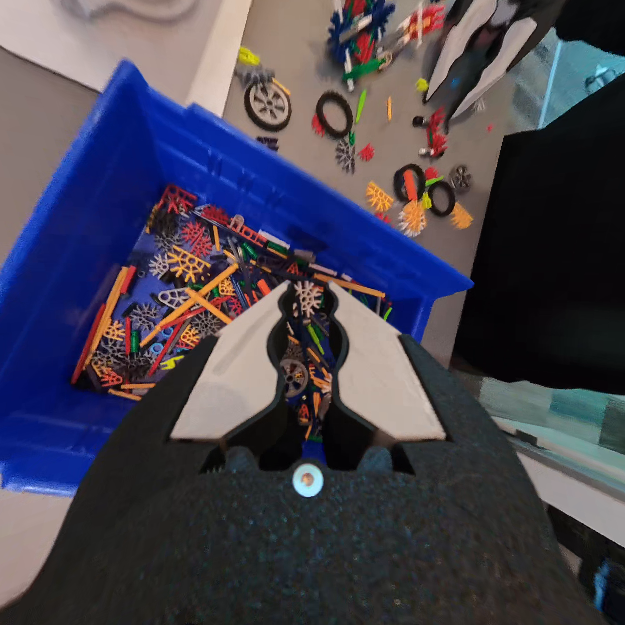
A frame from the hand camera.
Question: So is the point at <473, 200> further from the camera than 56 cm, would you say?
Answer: no

